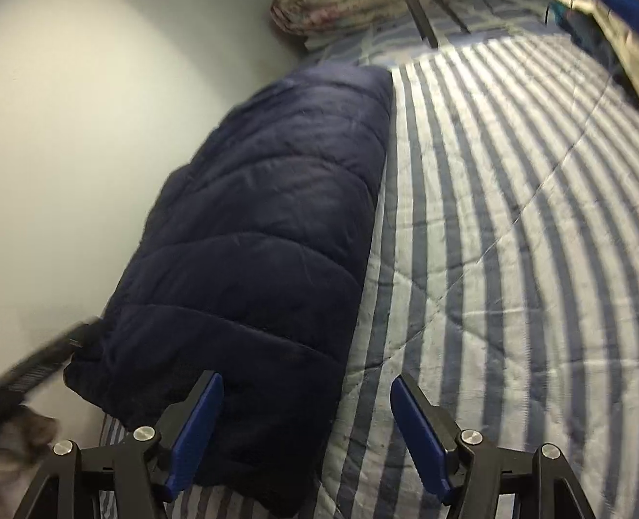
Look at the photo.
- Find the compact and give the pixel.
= not found
